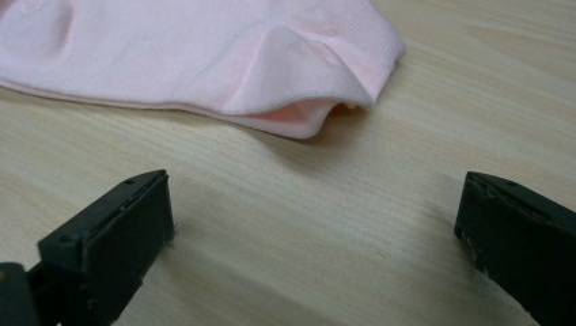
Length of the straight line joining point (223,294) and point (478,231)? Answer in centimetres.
Roughly 7.4 centimetres

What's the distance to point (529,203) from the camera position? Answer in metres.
Roughly 0.064 metres

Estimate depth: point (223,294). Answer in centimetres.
Roughly 9.0 centimetres

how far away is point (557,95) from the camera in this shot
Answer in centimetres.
Roughly 12.3 centimetres

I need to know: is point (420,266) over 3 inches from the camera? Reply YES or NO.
YES

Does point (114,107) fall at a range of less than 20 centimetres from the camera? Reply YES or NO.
YES

